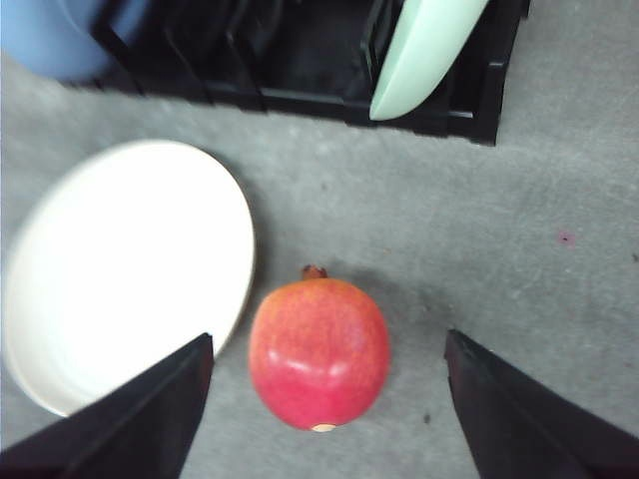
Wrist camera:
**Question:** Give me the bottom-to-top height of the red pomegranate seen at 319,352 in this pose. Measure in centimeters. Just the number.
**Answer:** 7.4

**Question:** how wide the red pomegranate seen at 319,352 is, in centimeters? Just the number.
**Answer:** 7.4

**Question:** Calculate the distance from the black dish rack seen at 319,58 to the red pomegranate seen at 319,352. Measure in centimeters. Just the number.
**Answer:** 24.6

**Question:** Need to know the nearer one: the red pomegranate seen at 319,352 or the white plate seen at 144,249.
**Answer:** red pomegranate

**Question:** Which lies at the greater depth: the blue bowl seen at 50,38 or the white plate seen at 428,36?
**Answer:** blue bowl

